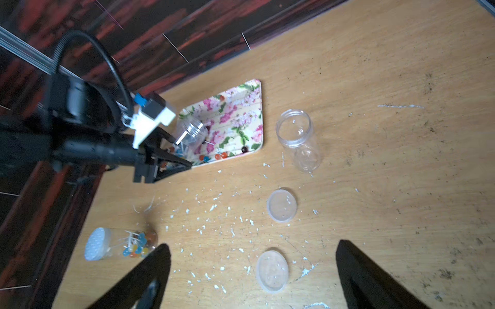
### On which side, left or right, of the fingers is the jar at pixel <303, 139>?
right

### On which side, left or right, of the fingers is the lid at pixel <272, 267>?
right

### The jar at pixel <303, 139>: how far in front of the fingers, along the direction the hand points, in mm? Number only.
158

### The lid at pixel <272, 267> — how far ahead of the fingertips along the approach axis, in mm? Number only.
118

